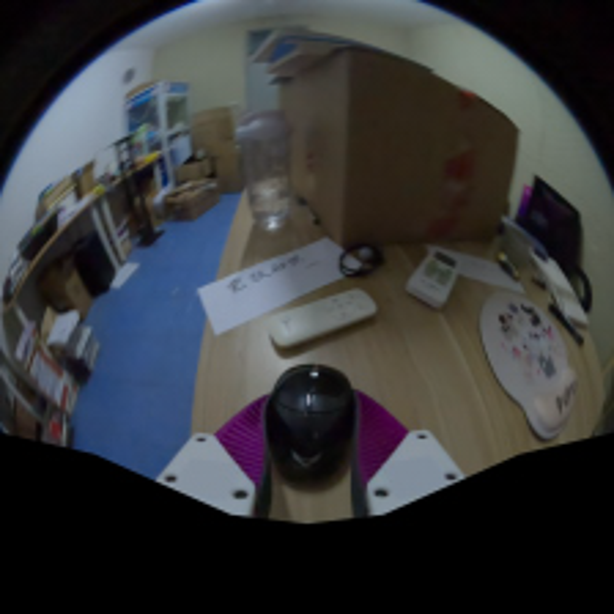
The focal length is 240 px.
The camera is 20 centimeters above the table.
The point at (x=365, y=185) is 11 centimeters above the table.
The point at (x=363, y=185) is 11 centimeters above the table.
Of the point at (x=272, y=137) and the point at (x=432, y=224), the point at (x=432, y=224) is lower.
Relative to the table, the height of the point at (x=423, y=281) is 2 centimeters.
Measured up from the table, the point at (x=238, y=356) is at 0 centimeters.
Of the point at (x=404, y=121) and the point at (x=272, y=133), the point at (x=404, y=121) is higher.
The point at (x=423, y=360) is 0 centimeters above the table.
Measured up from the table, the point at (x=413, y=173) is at 13 centimeters.
